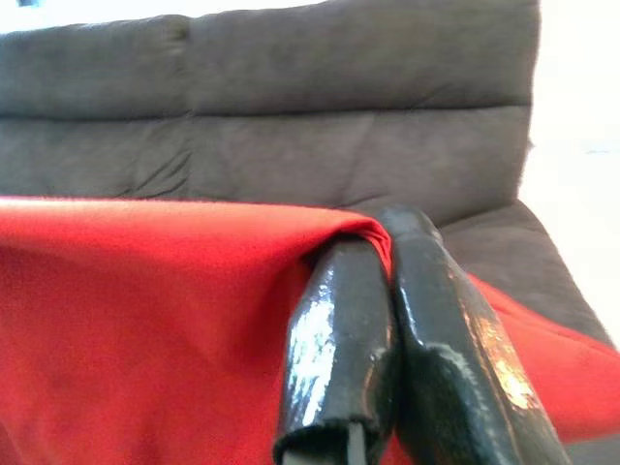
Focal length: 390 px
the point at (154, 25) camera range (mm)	806
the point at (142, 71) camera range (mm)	810
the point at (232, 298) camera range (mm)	73
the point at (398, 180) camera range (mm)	674
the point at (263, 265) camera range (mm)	69
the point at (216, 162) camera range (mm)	806
